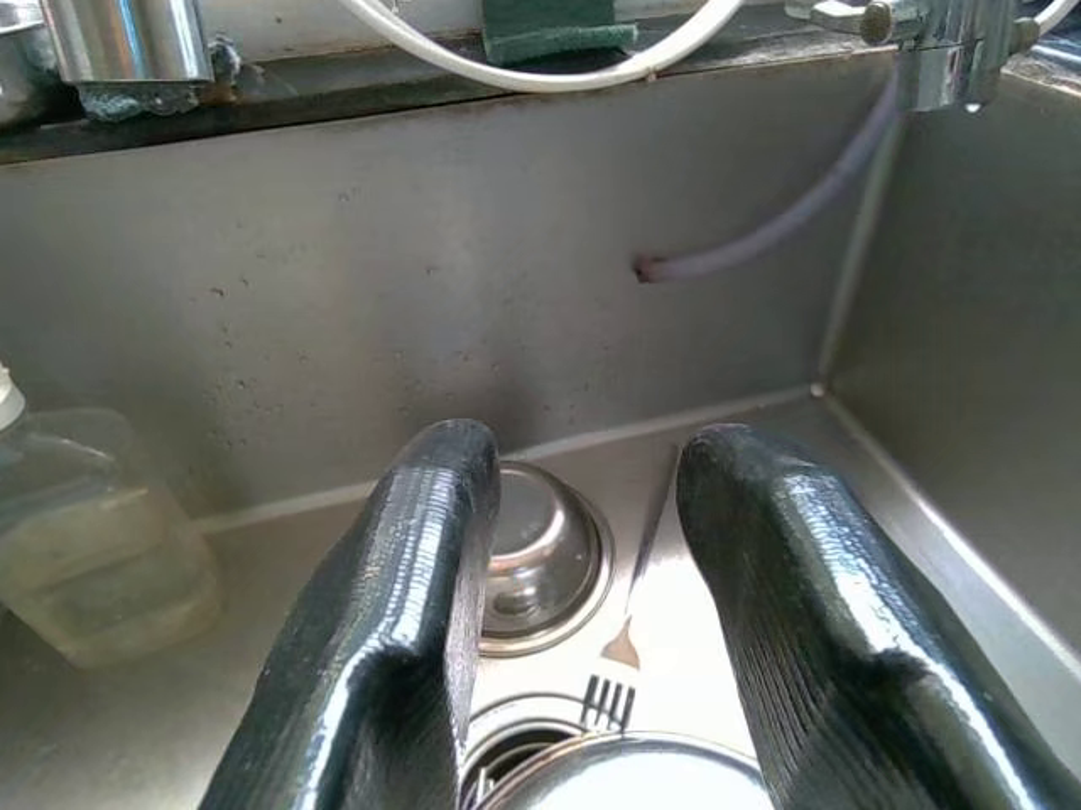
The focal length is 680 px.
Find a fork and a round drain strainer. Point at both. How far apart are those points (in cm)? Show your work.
Fork: at (613, 682), depth: about 33.2 cm
Round drain strainer: at (549, 569), depth: about 35.1 cm
Offset in the image plane: about 6.0 cm
Depth offset = 35.1 - 33.2 = 1.9 cm
Straight-line distance = sqrt(offset in the image plane^2 + depth offset^2) = sqrt(6.0^2 + 1.9^2) = 6.3 cm
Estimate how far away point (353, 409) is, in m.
0.39
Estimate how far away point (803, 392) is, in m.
0.46
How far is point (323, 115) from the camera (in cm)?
28.3
